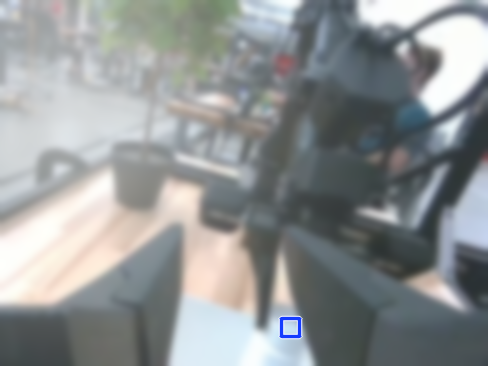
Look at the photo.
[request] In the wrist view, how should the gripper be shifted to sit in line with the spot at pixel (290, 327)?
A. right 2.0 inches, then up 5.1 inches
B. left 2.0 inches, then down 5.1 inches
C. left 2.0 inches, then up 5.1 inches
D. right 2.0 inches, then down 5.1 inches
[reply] D.
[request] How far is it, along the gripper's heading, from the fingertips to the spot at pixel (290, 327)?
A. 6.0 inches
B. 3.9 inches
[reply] B.
